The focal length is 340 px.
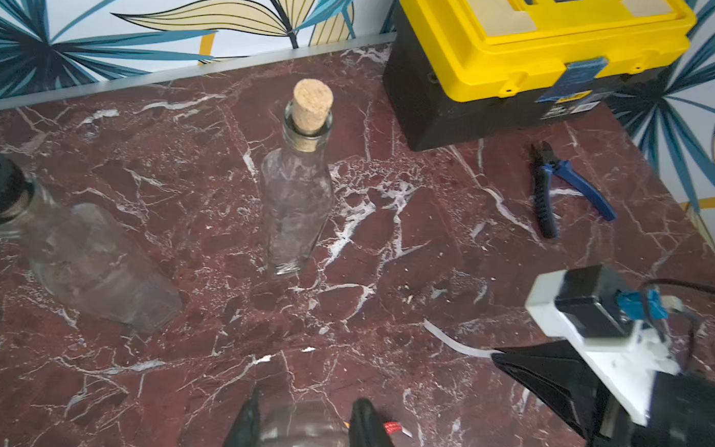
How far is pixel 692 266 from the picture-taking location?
60.0cm

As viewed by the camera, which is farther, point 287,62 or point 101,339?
point 287,62

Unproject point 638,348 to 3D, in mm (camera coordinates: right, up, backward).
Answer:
(168, -71, -241)

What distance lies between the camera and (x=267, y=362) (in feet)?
1.264

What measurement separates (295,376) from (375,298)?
0.433 ft

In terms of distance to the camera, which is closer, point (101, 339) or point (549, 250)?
point (101, 339)

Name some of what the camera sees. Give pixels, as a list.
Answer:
- black-capped clear bottle [65, 241]
- corked clear bottle [300, 200]

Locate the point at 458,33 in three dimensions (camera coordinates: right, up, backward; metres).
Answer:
(0.108, 0.197, -0.399)

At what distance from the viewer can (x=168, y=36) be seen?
0.463 meters

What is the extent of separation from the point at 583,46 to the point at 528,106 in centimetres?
9.1

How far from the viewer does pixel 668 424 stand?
0.804ft

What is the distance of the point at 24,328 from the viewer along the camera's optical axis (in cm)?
32.6

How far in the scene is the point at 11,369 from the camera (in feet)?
1.022

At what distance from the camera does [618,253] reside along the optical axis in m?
0.573

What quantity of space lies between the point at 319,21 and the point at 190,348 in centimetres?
50.8

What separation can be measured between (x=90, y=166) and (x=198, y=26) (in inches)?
9.63

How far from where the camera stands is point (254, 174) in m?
0.464

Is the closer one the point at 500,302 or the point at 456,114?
the point at 456,114
